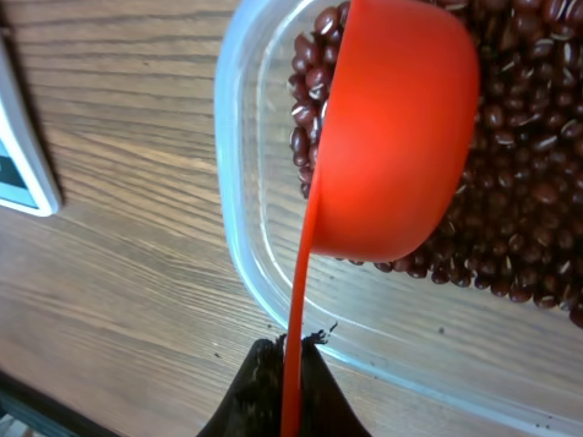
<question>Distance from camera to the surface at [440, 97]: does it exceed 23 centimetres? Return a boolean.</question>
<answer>False</answer>
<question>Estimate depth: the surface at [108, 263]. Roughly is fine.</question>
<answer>~29 centimetres.</answer>
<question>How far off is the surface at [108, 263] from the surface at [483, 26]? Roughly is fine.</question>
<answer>~27 centimetres.</answer>
